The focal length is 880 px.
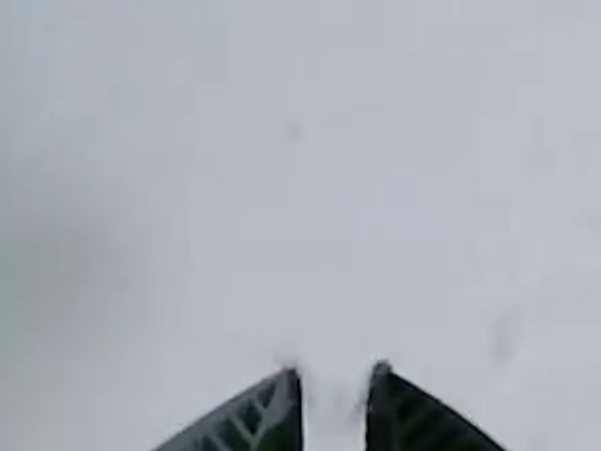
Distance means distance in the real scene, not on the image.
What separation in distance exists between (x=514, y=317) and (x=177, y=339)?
9.9 centimetres

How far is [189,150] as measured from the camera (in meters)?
0.268

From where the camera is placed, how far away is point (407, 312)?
0.817ft

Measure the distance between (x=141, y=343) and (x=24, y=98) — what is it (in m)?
0.086

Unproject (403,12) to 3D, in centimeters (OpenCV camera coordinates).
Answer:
(3.0, -6.3, 25.9)

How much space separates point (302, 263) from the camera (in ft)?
0.844

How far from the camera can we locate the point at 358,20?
10.29 inches

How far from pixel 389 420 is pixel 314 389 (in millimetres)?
130

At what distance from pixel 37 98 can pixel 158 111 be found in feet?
0.130

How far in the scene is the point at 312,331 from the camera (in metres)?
0.254

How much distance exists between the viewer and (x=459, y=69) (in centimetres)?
25.3

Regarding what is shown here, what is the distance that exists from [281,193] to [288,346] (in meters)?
0.045

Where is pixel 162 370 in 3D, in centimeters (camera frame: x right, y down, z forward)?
(-4.1, 4.3, 26.3)

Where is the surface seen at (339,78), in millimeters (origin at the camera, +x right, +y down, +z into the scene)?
(12, -44, 261)

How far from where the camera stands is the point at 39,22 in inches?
11.15

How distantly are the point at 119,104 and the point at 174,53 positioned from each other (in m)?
0.023

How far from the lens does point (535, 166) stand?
246 millimetres

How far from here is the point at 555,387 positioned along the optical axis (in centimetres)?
23.8
